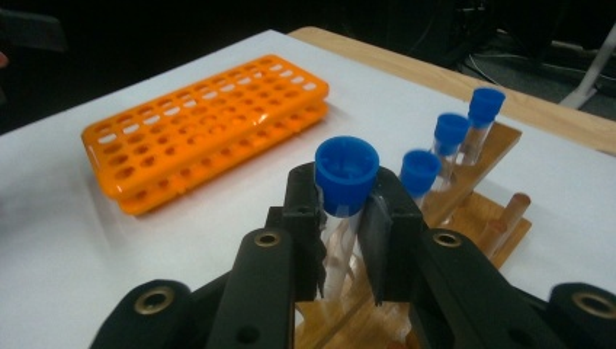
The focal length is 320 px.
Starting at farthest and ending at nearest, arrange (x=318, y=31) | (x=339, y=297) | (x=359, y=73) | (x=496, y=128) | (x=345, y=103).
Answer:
(x=318, y=31) → (x=359, y=73) → (x=345, y=103) → (x=496, y=128) → (x=339, y=297)

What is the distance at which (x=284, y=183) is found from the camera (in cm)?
31.4

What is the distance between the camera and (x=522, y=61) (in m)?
1.702

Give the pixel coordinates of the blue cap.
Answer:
(346, 172)

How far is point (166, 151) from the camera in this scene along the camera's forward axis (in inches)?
11.50

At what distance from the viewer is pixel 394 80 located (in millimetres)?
436

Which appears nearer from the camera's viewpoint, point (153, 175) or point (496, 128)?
point (496, 128)

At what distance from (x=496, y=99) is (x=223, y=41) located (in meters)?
1.136

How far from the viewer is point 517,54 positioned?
176.0cm

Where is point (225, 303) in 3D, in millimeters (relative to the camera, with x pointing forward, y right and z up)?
(47, -12, -19)

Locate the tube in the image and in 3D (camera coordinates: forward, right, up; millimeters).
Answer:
[342, 218], at (80, 9, -11)

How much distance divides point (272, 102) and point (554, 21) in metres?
1.527

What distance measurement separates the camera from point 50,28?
255 mm

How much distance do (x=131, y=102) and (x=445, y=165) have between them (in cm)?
44.9

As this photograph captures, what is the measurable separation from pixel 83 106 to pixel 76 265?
11.67 inches

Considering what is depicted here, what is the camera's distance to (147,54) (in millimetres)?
921

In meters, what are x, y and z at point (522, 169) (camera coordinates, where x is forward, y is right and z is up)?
(0.299, 0.205, 0.004)

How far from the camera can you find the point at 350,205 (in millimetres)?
76

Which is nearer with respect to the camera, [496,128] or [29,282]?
[496,128]
